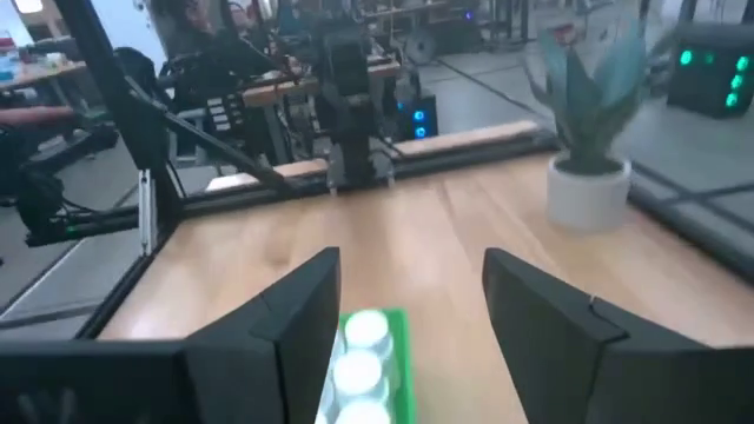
Compared with the jaws, the white plant pot at (584,198) is off to the right.
For the fingertips to be even with the green basket at (404,401), the arm must advance 10.6 centimetres.
In image space, the end effector points at the green basket at (404,401) after moving down.
